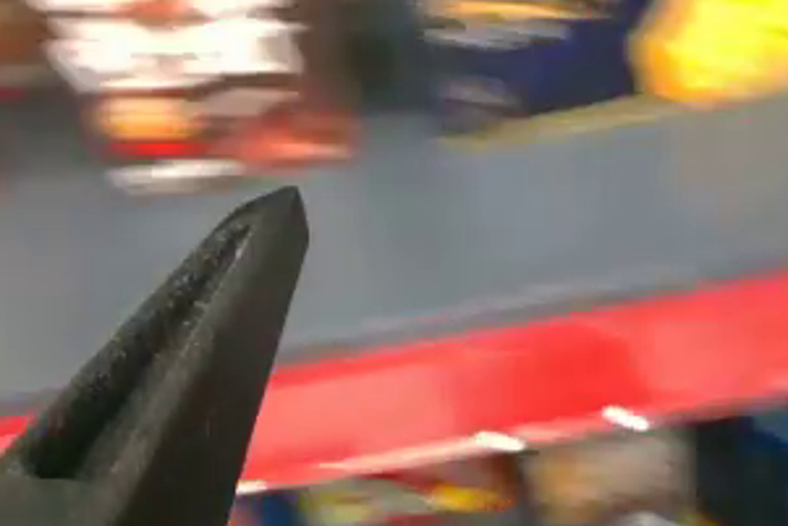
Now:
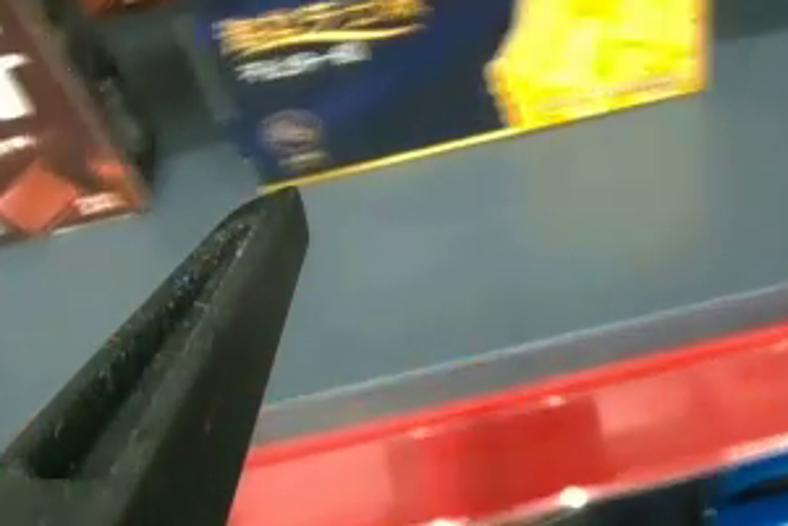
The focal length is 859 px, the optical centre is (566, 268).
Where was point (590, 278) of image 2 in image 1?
[726, 216]
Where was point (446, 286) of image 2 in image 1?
[601, 220]
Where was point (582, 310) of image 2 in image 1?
[720, 240]
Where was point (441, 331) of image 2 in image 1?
[599, 253]
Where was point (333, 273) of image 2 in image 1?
[504, 209]
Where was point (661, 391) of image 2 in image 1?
out of view
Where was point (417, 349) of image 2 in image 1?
[579, 266]
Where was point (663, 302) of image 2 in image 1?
out of view
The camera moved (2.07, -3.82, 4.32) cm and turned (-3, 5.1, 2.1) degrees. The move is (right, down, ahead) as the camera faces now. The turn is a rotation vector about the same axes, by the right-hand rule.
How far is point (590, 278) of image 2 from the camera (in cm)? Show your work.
Same point in image 1: (726, 216)
Lens distortion: small
Without the rotation = (726, 216) rotated by (3, -5.1, -2.1) degrees = (646, 167)
Shift in y = 167 - 278 = -111 px
Pixels from centre = 167 - 268 = -101 px
Depth = (focal length * move down - pixels from centre * move ahead) / shift = (859 * (-3.82) - (-101) * 4.32) / (-111) = (-3281.38 - (-436.32)) / (-111) = -2845.06 / (-111) = 25.6 cm
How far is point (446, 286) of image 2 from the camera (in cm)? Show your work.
Same point in image 1: (601, 220)
Lens distortion: small
Without the rotation = (601, 220) rotated by (3, -5.1, -2.1) degrees = (522, 175)
Shift in y = 175 - 286 = -111 px
Pixels from centre = 175 - 268 = -93 px
Depth = (focal length * move down - pixels from centre * move ahead) / shift = (859 * (-3.82) - (-93) * 4.32) / (-111) = (-3281.38 - (-401.76)) / (-111) = -2879.62 / (-111) = 25.9 cm
